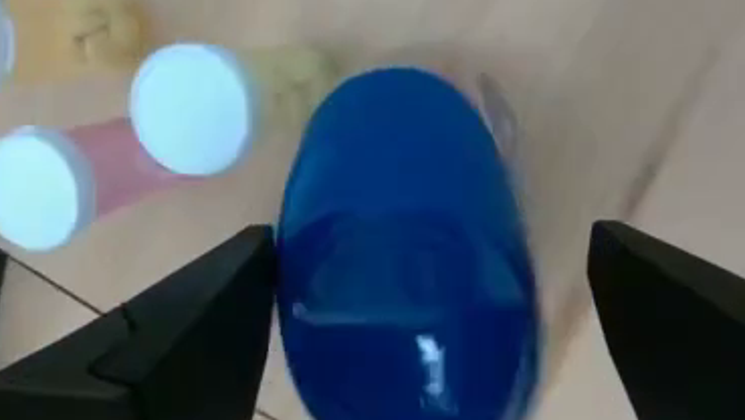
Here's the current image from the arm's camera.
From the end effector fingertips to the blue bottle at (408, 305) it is 0.020 meters.
